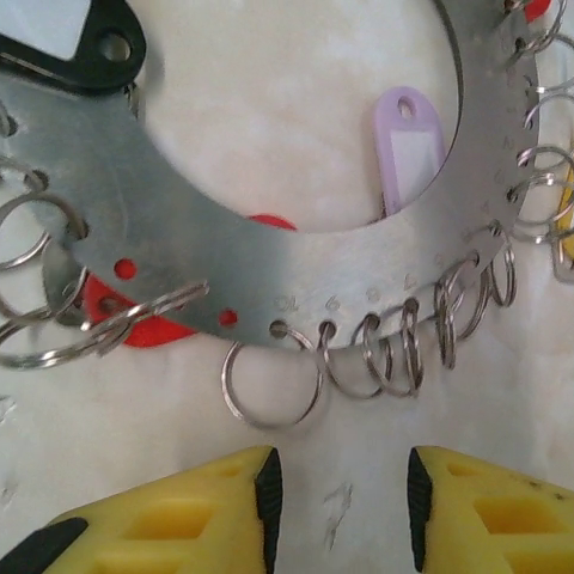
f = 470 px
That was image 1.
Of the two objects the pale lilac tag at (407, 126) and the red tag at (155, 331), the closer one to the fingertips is the red tag.
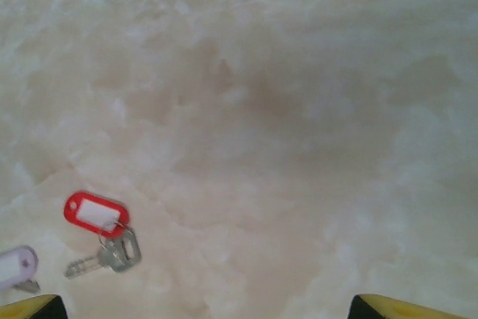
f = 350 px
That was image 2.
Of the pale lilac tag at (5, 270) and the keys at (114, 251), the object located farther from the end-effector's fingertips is the pale lilac tag.
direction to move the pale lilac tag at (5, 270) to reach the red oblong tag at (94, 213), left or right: right
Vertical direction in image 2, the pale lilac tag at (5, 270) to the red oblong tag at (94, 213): up.
